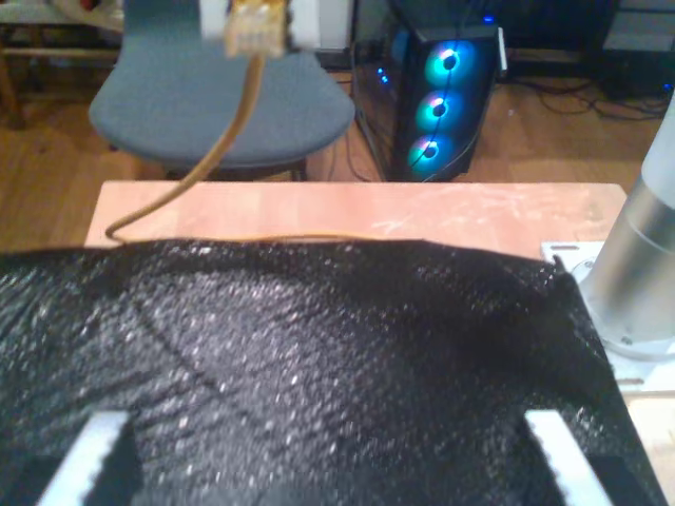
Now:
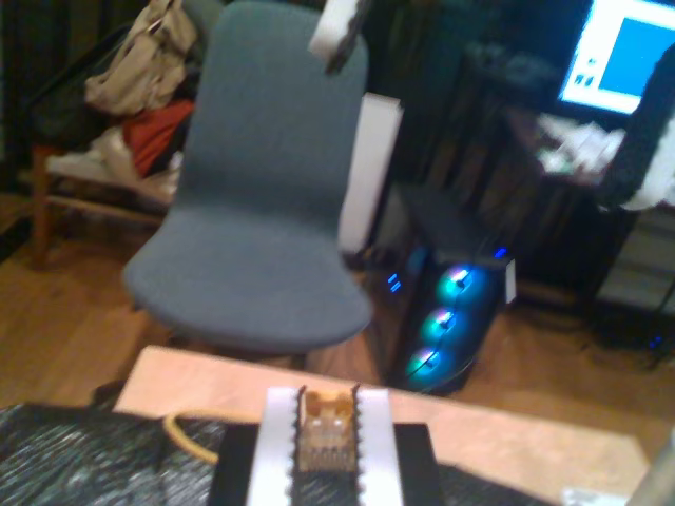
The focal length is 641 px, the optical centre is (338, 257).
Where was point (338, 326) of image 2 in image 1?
[320, 129]
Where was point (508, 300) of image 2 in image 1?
[503, 71]
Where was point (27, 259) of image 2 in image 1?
[5, 119]
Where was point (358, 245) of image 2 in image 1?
[343, 42]
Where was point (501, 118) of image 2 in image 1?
out of view
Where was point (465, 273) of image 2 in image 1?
[452, 51]
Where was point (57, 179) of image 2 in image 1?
[7, 30]
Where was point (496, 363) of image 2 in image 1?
[501, 138]
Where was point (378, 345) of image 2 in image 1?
[376, 143]
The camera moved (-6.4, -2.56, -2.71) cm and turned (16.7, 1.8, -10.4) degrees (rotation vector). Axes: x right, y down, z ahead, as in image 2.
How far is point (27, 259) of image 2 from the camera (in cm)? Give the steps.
Match in image 1: (5, 119)
Lens distortion: small
Corrected for the turn = (5, 119) rotated by (-16.7, -1.8, 10.4) degrees = (4, 248)
Shift in x = 4 - 27 = -23 px
Pixels from centre = 4 - 338 = -334 px
Depth = (focal length * move right - pixels from centre * move ahead) / shift = (641 * (-6.4) - (-334) * (-2.71)) / (-23) = (-4102.4 - 905.14) / (-23) = -5007.54 / (-23) = 217.7 cm
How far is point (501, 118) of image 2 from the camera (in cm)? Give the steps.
Match in image 1: out of view, so can't triangulate
Depth ≈ 227.0 cm
